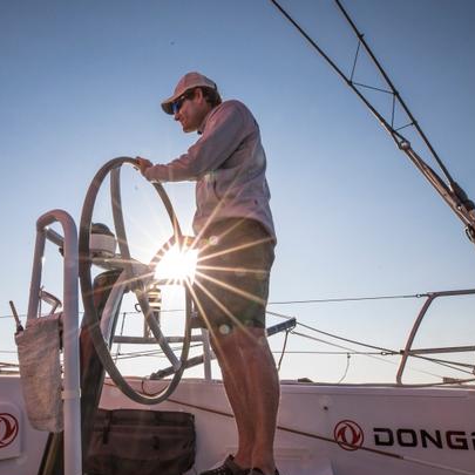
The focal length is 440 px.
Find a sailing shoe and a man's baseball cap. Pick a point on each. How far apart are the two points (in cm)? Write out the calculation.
Sailing shoe: at (223, 474), depth: about 171.5 cm
Man's baseball cap: at (187, 87), depth: about 207.2 cm
Gap across the image: about 163.7 cm
Depth gap = 207.2 - 171.5 = 35.7 cm
Straight-line distance = sqrt(gap across the image^2 + depth gap^2) = sqrt(163.7^2 + 35.7^2) = 167.5 cm
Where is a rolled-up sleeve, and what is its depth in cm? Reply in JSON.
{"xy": [205, 148], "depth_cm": 173.2}
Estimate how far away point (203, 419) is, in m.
2.397
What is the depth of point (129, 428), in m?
2.345
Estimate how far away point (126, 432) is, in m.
2.341
